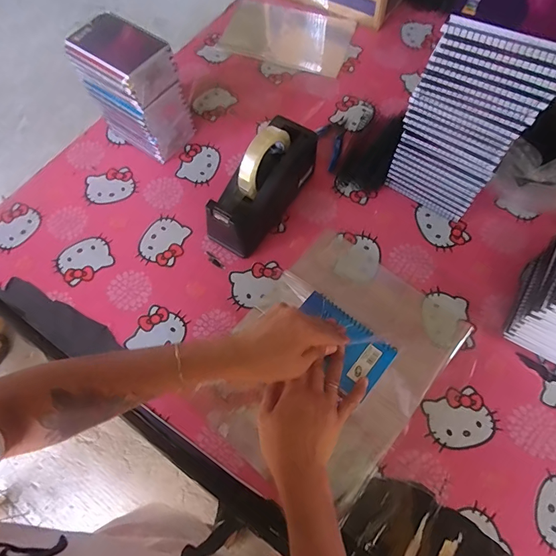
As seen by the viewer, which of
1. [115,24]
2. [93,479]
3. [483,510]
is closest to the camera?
[483,510]

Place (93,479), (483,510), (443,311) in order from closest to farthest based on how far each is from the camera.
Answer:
(483,510) → (443,311) → (93,479)

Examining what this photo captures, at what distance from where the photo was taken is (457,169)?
551mm

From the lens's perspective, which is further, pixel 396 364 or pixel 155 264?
pixel 155 264

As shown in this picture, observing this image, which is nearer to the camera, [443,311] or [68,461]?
[443,311]

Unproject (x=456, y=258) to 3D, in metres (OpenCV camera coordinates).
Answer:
(0.270, -0.029, 0.599)

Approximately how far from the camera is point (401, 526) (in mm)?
460

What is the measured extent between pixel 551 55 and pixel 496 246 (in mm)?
291

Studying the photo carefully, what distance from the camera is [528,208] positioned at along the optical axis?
0.620 meters

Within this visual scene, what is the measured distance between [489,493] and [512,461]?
49mm

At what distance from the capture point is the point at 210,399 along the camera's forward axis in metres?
0.524

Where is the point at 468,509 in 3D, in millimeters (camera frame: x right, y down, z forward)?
(225, 273, 466)

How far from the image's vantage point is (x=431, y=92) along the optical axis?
1.555 ft

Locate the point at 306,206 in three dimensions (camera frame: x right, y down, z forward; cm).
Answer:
(4.6, -11.6, 64.2)

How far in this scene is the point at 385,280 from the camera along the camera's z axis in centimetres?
59.2

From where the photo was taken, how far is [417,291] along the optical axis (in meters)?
0.580

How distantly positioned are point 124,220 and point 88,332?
19.3 centimetres

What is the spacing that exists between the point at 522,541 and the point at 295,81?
2.615 feet

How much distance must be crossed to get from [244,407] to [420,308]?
285mm

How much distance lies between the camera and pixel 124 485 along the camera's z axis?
1.271m

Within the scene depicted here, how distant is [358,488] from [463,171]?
1.424 feet

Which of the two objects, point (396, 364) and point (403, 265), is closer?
point (396, 364)

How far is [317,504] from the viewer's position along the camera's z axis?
38.2 centimetres
